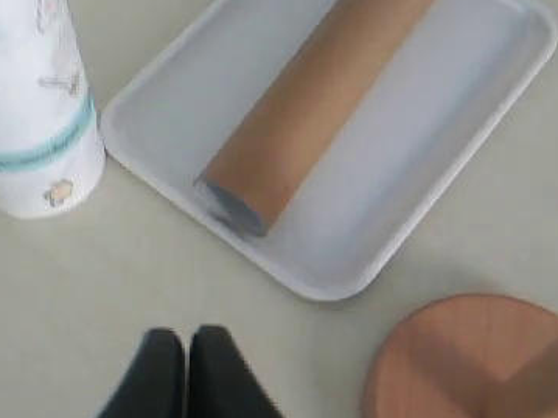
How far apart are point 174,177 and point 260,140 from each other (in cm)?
6.9

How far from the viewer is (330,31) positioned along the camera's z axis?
46.3cm

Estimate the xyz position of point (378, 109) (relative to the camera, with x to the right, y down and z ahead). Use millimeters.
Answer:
(63, -63, 495)

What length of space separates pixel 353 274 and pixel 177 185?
117 mm

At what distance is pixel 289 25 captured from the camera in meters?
0.525

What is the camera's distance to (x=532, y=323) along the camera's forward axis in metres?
0.417

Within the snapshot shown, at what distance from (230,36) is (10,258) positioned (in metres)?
0.209

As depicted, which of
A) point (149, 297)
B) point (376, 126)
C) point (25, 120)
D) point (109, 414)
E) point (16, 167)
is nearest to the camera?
point (109, 414)

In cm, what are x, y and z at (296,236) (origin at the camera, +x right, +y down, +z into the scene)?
(1.0, 1.6, 45.3)

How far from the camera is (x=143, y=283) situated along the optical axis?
437 millimetres

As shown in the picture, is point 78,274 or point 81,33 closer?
point 78,274

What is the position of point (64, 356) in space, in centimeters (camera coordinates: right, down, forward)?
(-11.8, 8.2, 41.7)

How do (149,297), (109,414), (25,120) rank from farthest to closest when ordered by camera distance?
(149,297) → (25,120) → (109,414)

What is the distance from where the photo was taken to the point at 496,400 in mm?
374

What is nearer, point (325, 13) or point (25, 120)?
point (25, 120)

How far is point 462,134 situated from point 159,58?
7.82 inches

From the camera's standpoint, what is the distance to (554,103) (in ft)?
1.654

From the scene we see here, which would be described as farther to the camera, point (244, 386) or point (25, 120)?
point (25, 120)

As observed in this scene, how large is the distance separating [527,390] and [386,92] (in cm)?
22.7

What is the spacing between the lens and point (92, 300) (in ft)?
1.416

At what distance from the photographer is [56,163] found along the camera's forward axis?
1.350 ft

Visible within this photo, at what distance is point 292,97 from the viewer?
44.1 cm

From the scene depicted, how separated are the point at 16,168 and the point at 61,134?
0.032m
